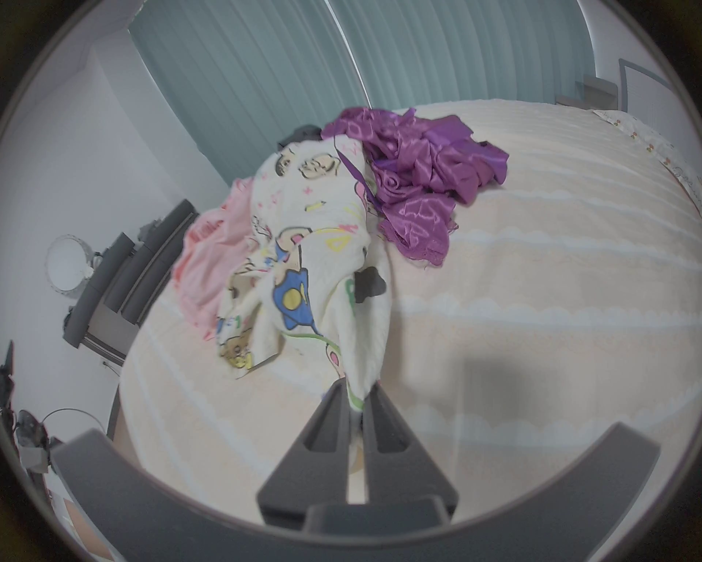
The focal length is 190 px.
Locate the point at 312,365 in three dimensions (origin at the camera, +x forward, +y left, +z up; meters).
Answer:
(0.129, 0.028, -0.061)

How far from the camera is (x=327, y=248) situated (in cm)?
10.2

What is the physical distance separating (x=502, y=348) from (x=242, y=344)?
201 millimetres

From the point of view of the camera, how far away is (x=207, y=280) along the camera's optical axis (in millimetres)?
170

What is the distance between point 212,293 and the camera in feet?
0.56

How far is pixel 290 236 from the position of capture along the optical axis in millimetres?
127

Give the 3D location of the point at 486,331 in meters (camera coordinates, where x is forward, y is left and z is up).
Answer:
(0.102, -0.086, -0.032)

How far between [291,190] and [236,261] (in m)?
0.10

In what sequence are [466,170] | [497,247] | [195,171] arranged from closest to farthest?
1. [497,247]
2. [466,170]
3. [195,171]

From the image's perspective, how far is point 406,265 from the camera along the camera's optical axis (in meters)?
0.15

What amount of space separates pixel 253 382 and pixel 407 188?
23.3 cm

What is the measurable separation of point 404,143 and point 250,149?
185.8 cm

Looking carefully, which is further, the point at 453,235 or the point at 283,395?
the point at 453,235

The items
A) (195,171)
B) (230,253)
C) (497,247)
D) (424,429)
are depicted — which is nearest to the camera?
(424,429)

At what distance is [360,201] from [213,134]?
2.12 meters

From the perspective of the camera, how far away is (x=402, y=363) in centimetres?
11.1

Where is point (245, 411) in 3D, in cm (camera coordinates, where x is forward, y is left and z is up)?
(12.2, 8.6, -10.5)

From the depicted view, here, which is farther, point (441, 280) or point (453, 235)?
point (453, 235)

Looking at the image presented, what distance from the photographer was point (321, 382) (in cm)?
11.9

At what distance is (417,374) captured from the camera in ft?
0.34

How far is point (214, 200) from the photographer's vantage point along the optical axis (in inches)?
63.61

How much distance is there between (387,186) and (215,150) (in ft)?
7.03

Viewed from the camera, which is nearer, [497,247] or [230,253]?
[497,247]
